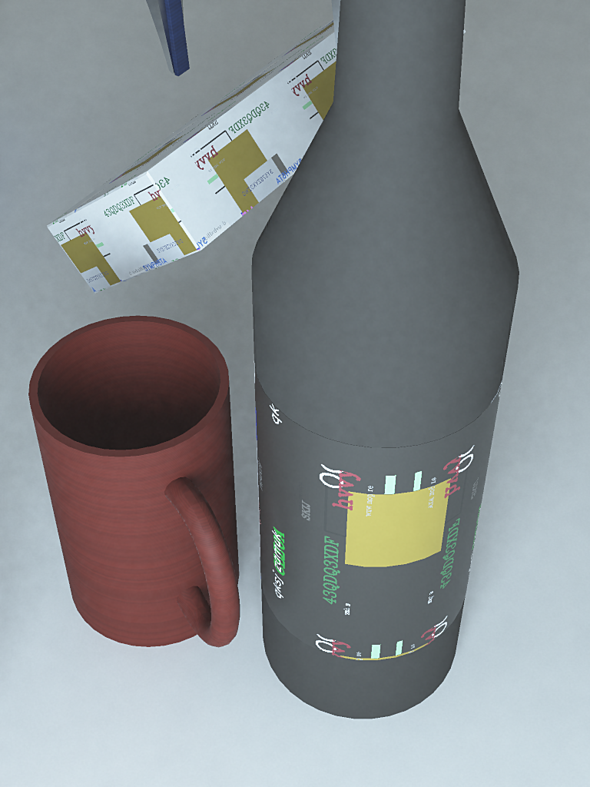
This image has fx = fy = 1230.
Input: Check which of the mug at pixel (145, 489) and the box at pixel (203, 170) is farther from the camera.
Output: the box
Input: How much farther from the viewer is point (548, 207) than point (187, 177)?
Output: approx. 20.4 cm
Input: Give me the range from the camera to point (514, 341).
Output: approx. 60.0 cm
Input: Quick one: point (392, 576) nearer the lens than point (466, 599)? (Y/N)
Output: Y
